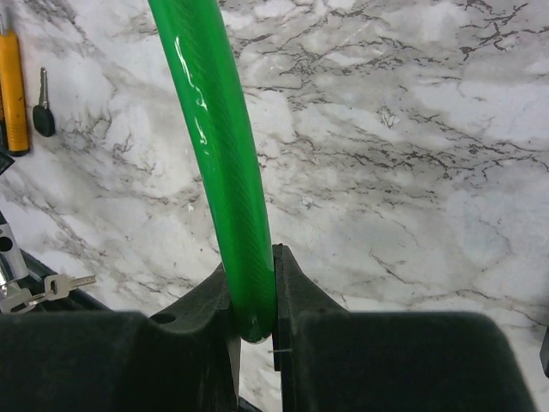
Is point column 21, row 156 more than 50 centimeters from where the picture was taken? no
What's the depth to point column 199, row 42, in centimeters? 6.5 centimeters
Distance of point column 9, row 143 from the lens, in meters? 0.336 meters
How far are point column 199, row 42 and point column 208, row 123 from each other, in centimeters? 1.5 centimeters
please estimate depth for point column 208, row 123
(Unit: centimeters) 6.8 centimeters
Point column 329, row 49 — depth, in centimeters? 17.3 centimeters
